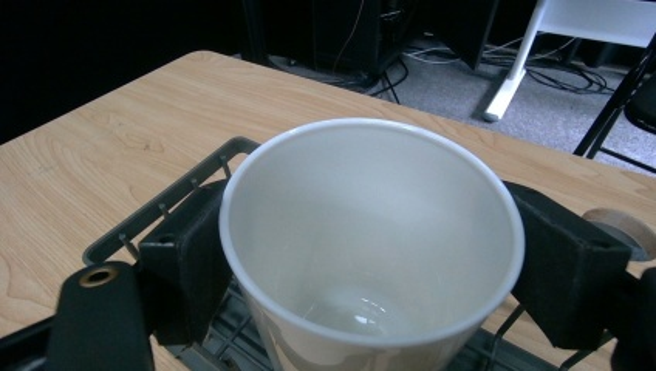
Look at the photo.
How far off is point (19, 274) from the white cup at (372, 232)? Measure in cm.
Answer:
27.4
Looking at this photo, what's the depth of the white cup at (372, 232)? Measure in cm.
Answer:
12.9
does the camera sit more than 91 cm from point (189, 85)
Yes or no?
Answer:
No
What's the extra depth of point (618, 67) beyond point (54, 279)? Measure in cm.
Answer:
138.3
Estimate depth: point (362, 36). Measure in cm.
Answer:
140.8
